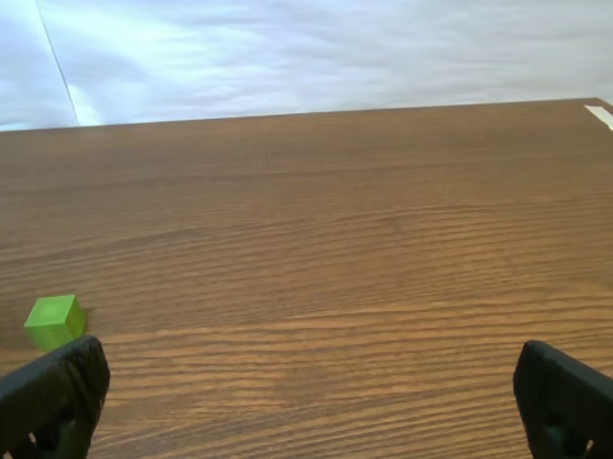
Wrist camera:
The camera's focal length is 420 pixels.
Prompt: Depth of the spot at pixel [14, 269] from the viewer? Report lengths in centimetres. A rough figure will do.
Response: Around 36 centimetres.

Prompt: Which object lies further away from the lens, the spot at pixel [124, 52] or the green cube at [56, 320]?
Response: The spot at pixel [124, 52].

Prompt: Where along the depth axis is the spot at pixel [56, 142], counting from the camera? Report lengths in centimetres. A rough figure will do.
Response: Around 54 centimetres.

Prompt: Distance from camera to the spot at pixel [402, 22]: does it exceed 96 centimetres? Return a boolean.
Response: False

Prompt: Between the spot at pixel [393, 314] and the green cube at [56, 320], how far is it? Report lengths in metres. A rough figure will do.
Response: Around 0.24 metres.

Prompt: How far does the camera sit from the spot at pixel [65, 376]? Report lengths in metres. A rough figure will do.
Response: Around 0.08 metres.

